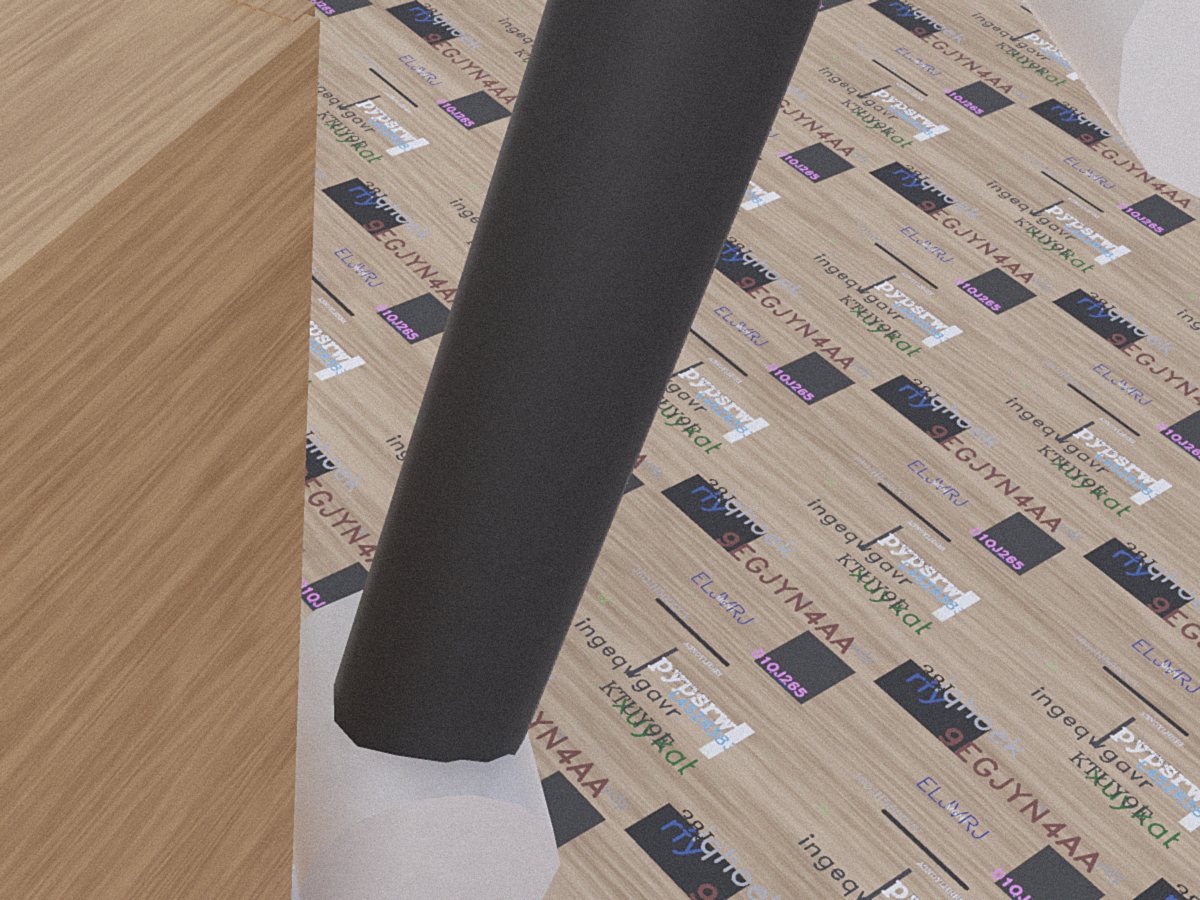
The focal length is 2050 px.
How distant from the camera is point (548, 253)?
56.0 cm

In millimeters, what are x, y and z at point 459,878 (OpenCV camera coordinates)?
(-48, 146, 702)

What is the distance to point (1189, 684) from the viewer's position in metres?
1.015

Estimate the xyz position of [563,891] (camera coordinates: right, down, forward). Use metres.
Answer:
(-0.016, 0.189, 0.877)

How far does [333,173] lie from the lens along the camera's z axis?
1256 millimetres

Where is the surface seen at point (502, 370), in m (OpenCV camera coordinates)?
(-0.028, -0.023, 0.587)

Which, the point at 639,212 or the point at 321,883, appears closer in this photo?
the point at 639,212

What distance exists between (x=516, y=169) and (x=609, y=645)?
46.1 centimetres

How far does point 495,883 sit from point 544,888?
0.062ft

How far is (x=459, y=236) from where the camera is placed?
4.013 feet

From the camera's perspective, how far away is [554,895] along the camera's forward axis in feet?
2.871

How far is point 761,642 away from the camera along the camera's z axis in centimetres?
100.2

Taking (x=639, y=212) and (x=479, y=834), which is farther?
(x=479, y=834)

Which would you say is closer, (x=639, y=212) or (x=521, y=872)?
(x=639, y=212)

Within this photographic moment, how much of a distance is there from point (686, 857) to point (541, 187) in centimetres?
43.0

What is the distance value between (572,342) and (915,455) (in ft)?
1.895

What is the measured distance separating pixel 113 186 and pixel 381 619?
1.071ft

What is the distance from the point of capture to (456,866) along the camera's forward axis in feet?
2.287

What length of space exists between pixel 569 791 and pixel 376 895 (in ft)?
0.751

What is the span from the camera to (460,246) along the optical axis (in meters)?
1.216

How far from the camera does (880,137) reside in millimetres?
1363
